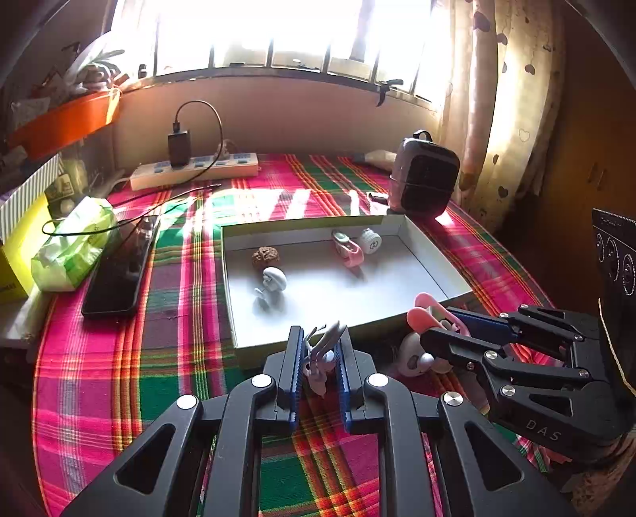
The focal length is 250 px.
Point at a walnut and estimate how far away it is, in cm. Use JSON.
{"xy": [266, 257], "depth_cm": 23.4}
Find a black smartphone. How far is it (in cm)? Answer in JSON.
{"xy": [115, 280], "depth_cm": 19.5}
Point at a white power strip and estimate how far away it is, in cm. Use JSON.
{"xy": [241, 164], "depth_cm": 40.3}
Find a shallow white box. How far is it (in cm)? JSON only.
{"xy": [372, 297], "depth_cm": 24.9}
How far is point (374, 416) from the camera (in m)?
0.07
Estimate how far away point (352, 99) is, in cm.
52.1
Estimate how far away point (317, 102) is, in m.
0.51
